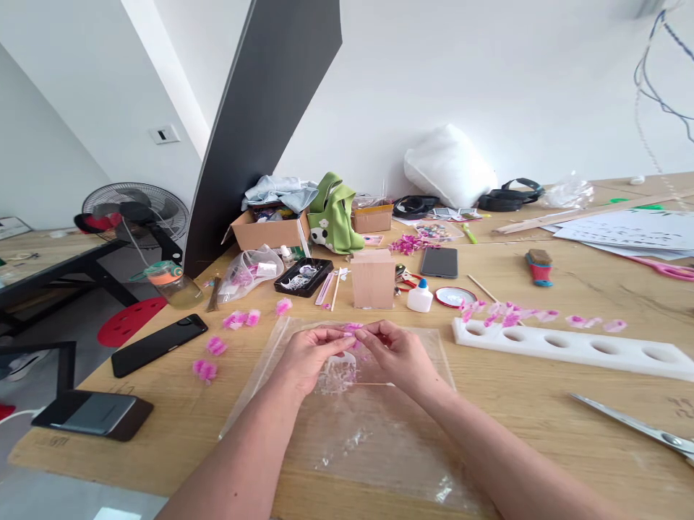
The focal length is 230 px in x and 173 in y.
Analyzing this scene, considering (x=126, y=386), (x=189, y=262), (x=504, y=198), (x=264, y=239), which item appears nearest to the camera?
(x=126, y=386)

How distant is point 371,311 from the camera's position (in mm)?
481

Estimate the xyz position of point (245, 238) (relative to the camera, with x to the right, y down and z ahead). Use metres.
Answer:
(-0.287, -0.081, 0.598)

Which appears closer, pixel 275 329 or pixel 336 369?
pixel 336 369

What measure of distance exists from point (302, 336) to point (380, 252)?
1.411 ft

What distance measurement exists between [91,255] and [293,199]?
1.088 meters

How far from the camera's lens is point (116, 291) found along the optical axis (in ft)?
3.540

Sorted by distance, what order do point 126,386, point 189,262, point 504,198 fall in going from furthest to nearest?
point 504,198 > point 189,262 > point 126,386

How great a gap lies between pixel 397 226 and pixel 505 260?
0.362m

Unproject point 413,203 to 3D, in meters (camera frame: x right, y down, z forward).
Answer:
(0.282, -0.331, 1.053)

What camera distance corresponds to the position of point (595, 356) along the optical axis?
0.381 m

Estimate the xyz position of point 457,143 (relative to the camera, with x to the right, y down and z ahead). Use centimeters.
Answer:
(42.3, -60.6, 96.9)

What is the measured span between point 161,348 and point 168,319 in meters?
0.095

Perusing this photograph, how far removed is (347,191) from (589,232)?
701mm

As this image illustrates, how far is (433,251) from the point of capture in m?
0.691

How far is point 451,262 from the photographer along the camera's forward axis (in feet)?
2.072

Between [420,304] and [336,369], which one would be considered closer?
[336,369]

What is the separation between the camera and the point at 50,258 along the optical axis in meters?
0.822

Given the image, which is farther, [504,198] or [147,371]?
[504,198]

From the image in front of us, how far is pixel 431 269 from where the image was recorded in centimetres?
60.1

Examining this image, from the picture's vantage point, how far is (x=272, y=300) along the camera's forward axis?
1.719 feet

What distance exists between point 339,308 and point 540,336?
1.054ft

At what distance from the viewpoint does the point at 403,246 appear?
2.327 ft
